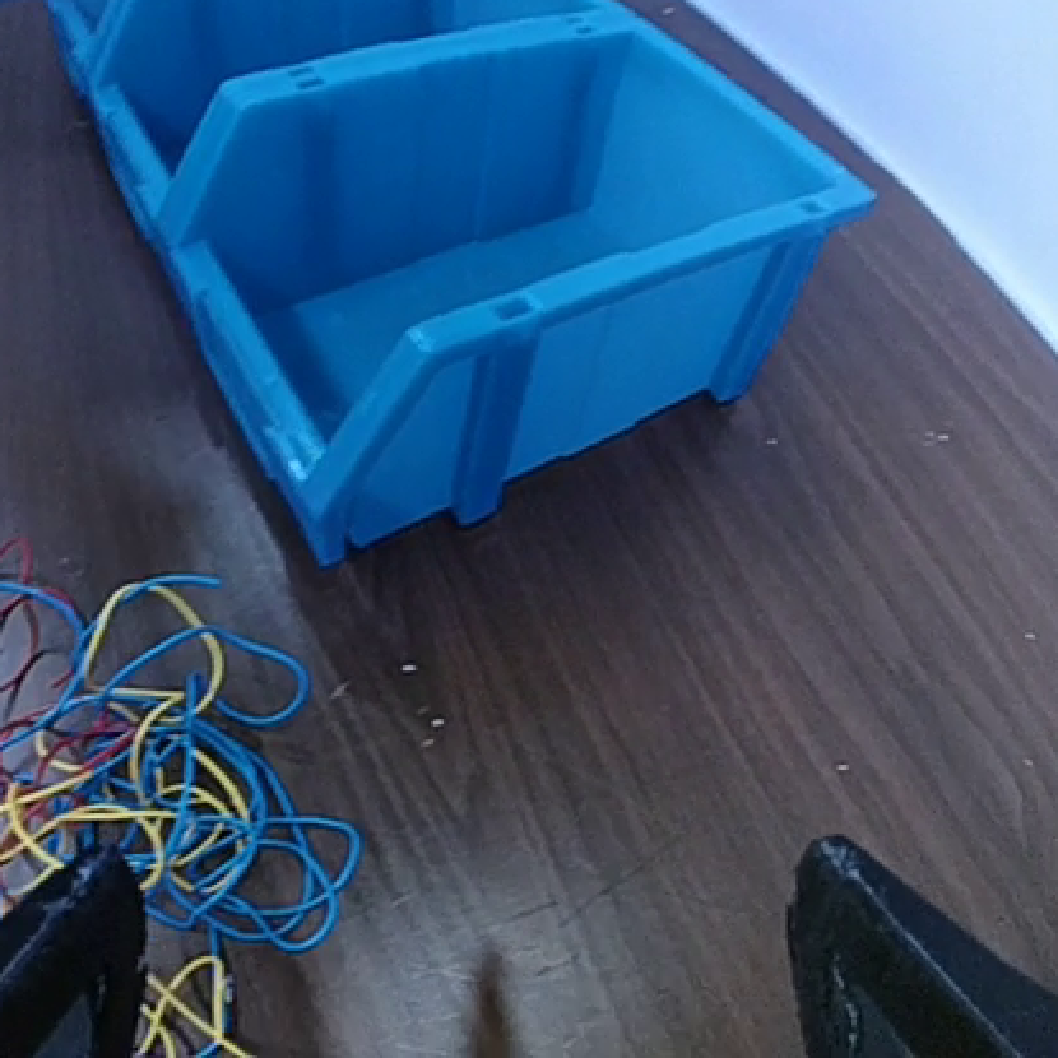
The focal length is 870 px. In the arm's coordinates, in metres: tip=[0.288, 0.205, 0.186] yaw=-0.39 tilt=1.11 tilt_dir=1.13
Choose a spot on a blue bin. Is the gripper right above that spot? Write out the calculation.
Blue bin: at (460, 253)
Spot straight below the gripper: (402, 991)
Error right in the image ~ 0.018 m
Error up in the image ~ 0.324 m
Image right, in the arm's axes = (cos(yaw), sin(yaw)) = (cos(-0.39), sin(-0.39)) = (0.925, -0.380)
Image up, in the arm's axes = (-sin(yaw), cos(yaw)) = (0.380, 0.925)
Move = error right * image right + error up * image up = 0.018 * (0.925, -0.380) + 0.324 * (0.380, 0.925) = (0.140, 0.293) m
Goal = tip + move = (0.288, 0.205) + (0.140, 0.293) = (0.428, 0.498) m
Distance to move = sqrt(0.140**2 + 0.293**2) = 0.325 m
Lined up (within 0.02 m)? 0.325 >= 0.02, so no
